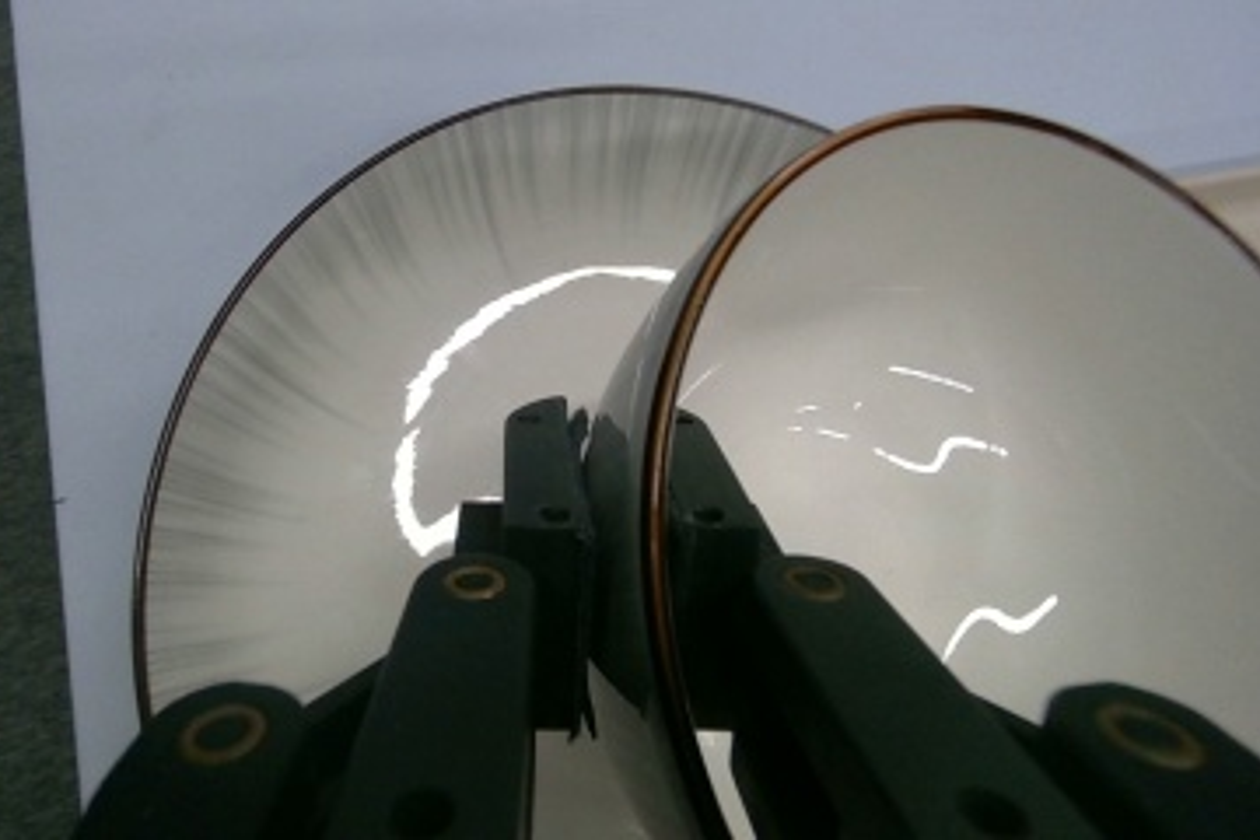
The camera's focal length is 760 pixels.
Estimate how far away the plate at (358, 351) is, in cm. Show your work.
Real size ≈ 13.7 cm
Edge pixels: (137, 671), (633, 87)
Size in the image = √((633 - 137)² + (671 - 87)²) = 766 px
Depth = focal length × real size / size in the image = 760 × 13.7 / 766 = 13.6 cm
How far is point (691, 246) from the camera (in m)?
0.166
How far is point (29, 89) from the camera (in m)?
0.163
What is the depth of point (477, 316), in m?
0.154
